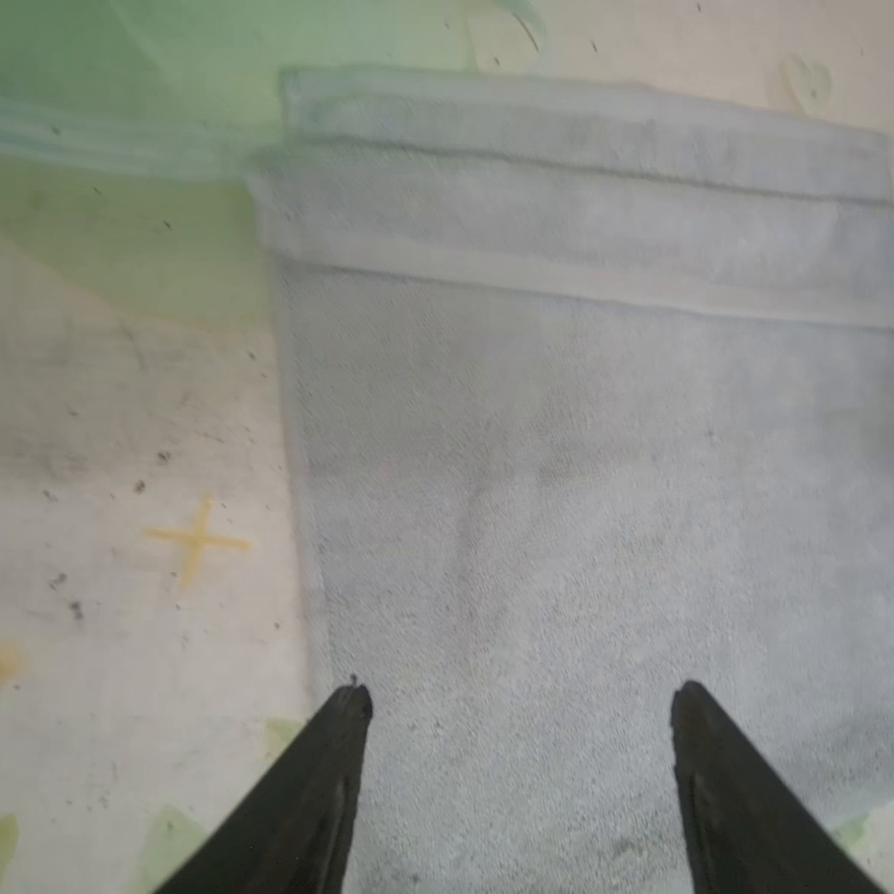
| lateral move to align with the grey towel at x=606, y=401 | Right: 1.6 in |
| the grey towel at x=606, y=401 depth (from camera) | 9.1 in |
